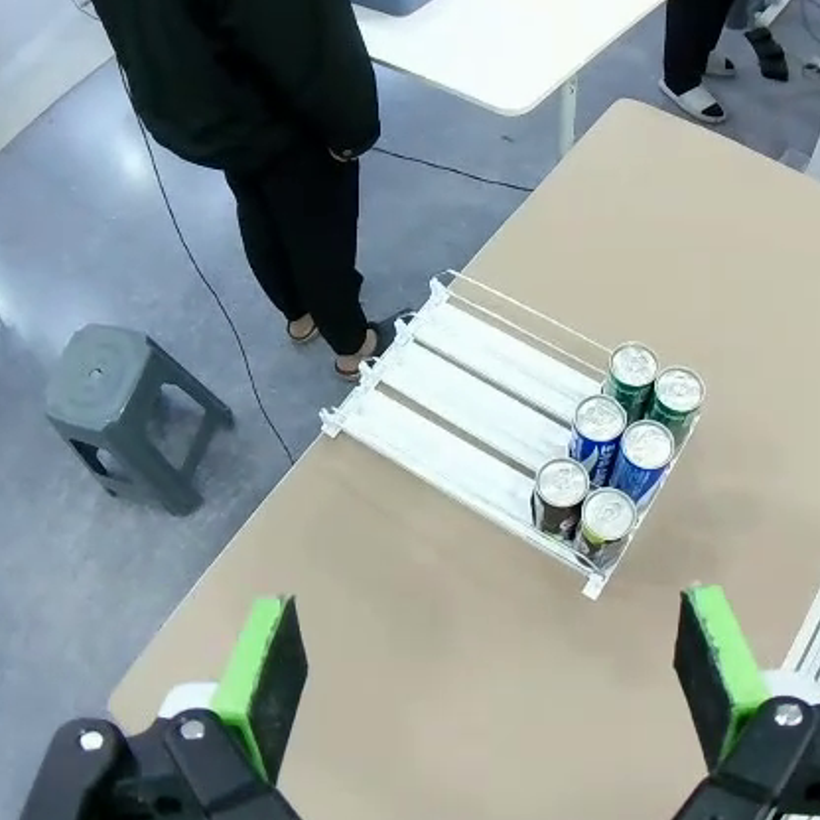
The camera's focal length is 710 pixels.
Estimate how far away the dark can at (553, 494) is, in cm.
68.0
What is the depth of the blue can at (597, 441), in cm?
68.0
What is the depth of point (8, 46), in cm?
313.8
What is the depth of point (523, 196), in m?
2.27
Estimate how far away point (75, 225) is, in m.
2.29
